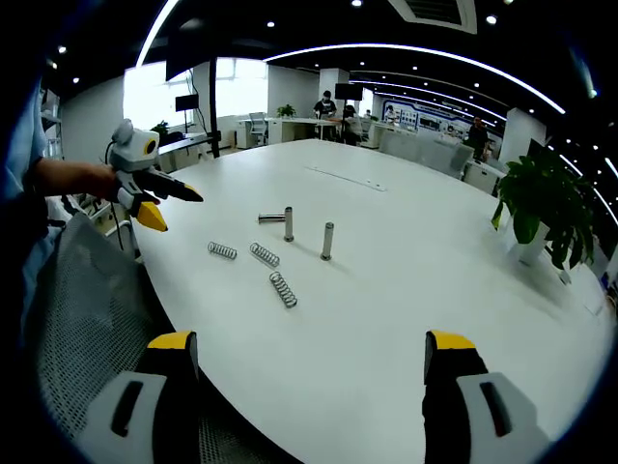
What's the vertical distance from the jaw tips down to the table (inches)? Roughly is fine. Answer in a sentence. To bring its tips level with the table, the hand must descend 3 in.
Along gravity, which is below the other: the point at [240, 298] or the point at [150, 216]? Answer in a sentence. Of the point at [240, 298] and the point at [150, 216], the point at [240, 298] is lower.
